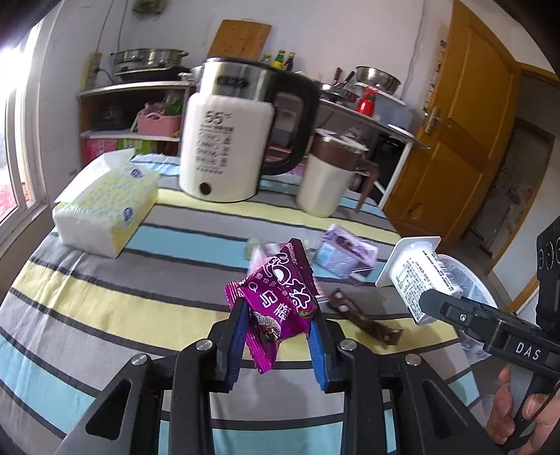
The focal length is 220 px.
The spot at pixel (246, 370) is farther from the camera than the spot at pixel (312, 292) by 0.039 m.
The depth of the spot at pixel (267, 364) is 0.100 m.
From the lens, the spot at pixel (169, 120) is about 0.811 m away.
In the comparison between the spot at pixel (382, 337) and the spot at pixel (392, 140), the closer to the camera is the spot at pixel (382, 337).
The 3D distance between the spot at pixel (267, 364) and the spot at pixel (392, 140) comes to 1.502 m.
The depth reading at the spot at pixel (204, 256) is 0.232 m.
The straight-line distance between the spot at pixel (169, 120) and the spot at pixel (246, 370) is 1.014 m.
